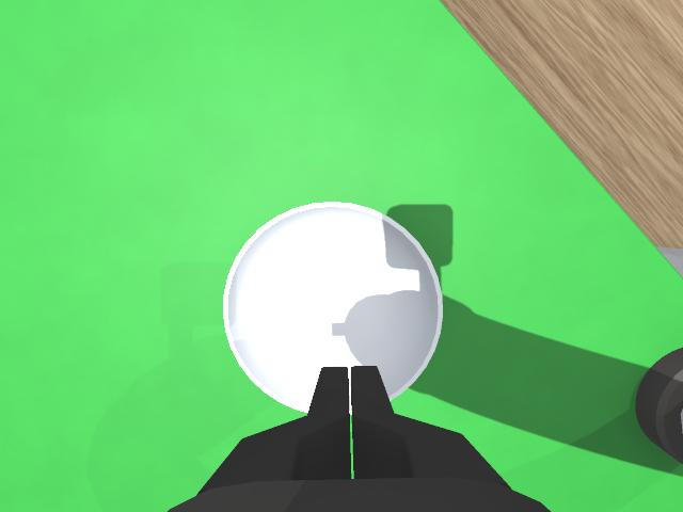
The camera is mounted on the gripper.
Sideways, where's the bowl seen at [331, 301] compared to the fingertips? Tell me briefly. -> Something like 1.2 centimeters left.
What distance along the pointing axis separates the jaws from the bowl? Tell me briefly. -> 12.9 centimeters in the pointing direction.
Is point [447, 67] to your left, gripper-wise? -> no
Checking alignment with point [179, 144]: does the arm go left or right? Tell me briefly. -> My answer: left.
